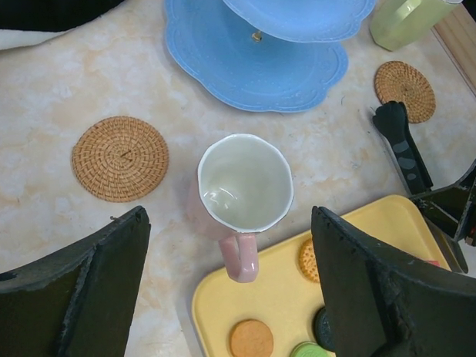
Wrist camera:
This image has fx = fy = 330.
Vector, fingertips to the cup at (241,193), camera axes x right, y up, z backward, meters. (0.013, -0.004, -0.217)
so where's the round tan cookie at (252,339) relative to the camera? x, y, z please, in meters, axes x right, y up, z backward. (0.022, -0.164, -0.324)
